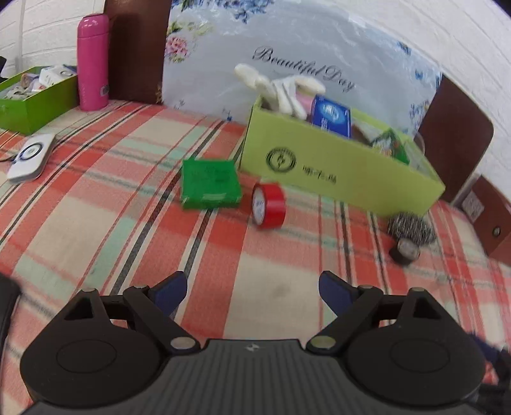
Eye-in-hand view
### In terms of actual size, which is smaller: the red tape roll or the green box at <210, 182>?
the red tape roll

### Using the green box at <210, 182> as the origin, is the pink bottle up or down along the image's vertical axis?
up

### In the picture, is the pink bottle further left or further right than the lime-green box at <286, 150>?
left

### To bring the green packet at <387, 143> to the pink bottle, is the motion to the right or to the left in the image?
left

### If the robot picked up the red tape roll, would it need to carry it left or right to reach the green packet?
right

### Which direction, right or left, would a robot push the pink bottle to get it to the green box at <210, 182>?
right

